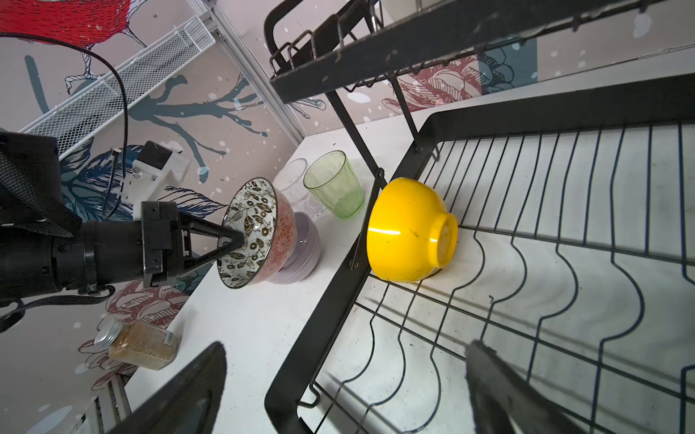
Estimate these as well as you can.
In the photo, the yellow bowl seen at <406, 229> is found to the right of the gripper.
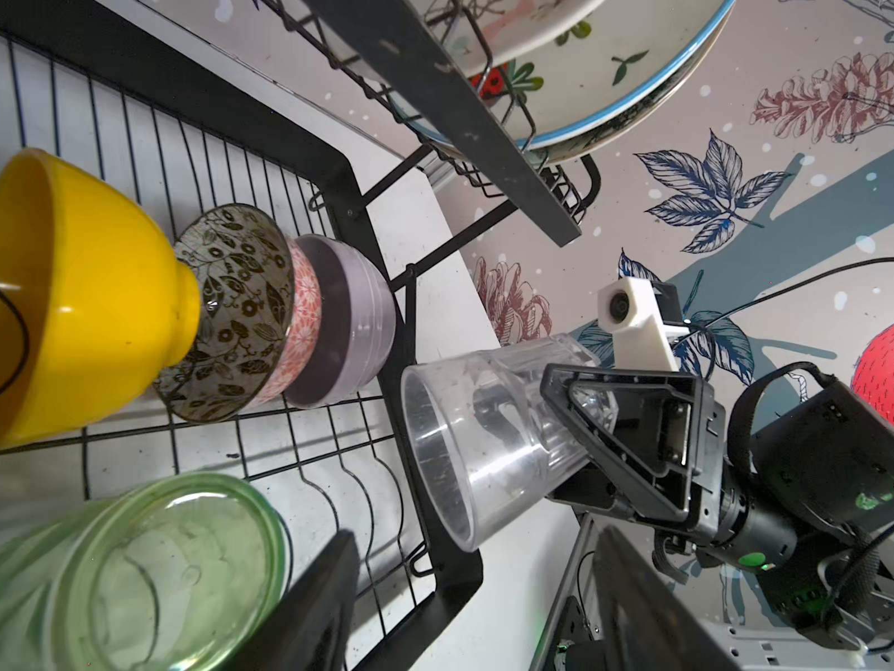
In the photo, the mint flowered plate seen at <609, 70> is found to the right of the gripper.
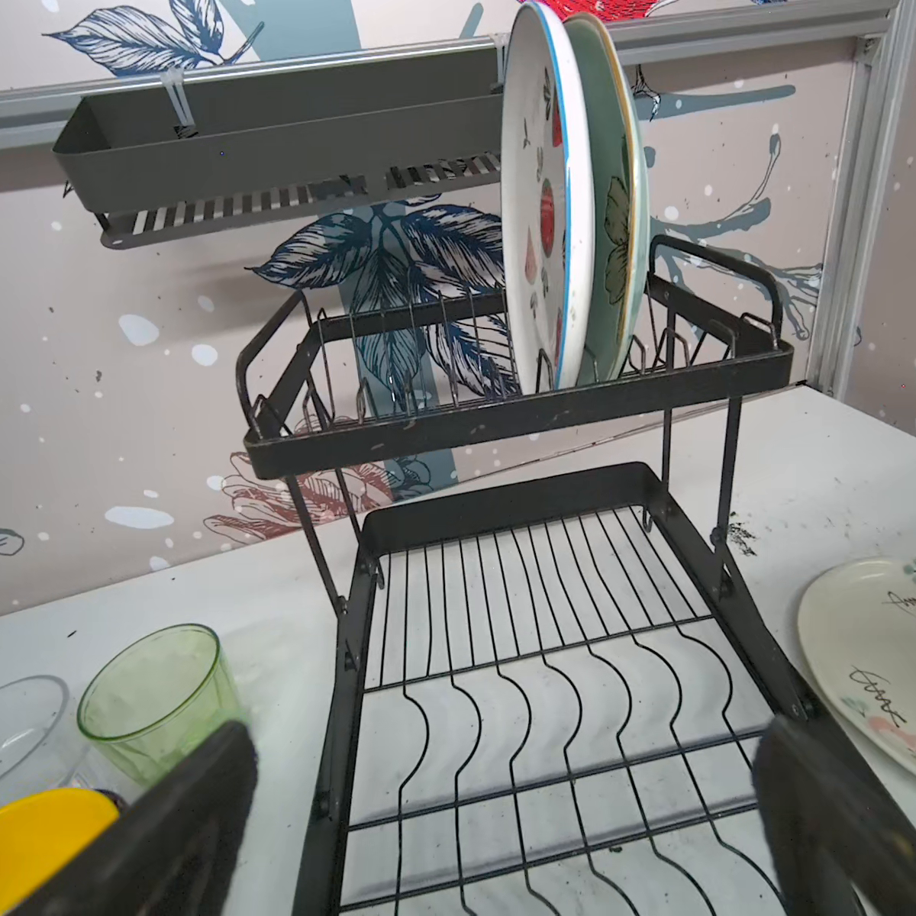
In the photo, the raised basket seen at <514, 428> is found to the right of the gripper.
